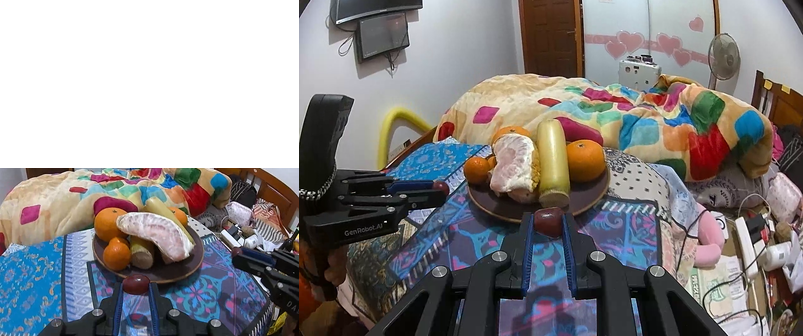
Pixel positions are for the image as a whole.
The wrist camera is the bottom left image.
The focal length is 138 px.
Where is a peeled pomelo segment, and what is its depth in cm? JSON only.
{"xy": [156, 235], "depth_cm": 17.2}
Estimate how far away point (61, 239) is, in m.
0.26
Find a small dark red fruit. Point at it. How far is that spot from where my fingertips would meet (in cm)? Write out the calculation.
Where the fingertips would meet: pixel (136, 287), depth ≈ 13.1 cm
Small dark red fruit: pixel (136, 284), depth ≈ 12.1 cm
Ahead = object depth - fingertip depth = 12.1 - 13.1 = -1.0 cm
Right of the fingertips ≈ 0.0 cm
Down from the fingertips ≈ -0.6 cm
Total distance = √(ahead² + right² + down²) = √((-1.0)² + 0.0² + (-0.6)²) = 1.2 cm
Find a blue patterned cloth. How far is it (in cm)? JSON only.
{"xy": [24, 277], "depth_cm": 18.1}
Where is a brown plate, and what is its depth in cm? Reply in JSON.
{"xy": [181, 275], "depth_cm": 17.9}
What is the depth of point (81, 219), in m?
0.41
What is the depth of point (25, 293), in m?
0.16
